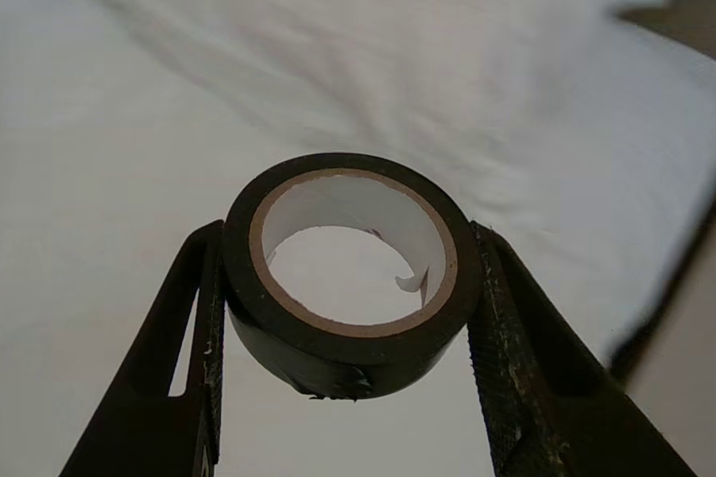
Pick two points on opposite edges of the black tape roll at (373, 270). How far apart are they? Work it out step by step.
True span ≈ 5.0 cm
Edges: (231, 294), (478, 254)
Span in the image = sqrt((478 - 231)^2 + (294 - 254)^2) = 250 px
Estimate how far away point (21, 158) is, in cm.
42.7
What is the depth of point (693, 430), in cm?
38.8
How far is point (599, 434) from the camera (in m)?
0.070
